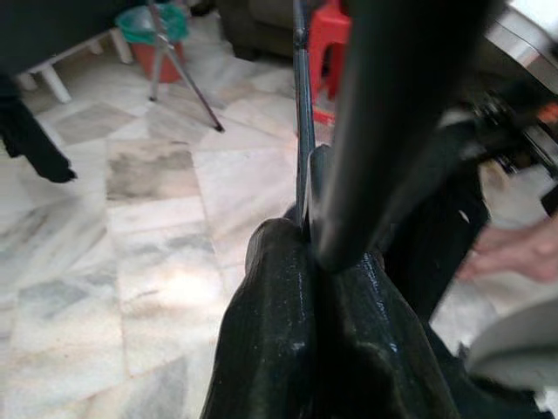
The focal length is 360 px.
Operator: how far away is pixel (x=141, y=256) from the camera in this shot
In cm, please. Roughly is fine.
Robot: 99 cm.
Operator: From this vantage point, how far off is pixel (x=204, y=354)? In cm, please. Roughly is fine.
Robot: It's about 83 cm away.
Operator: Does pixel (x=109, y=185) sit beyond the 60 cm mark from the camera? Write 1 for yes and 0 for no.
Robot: 1
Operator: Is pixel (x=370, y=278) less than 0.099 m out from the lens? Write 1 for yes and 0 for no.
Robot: 1
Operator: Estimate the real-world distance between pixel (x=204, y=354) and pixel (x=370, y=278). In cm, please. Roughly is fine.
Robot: About 85 cm.
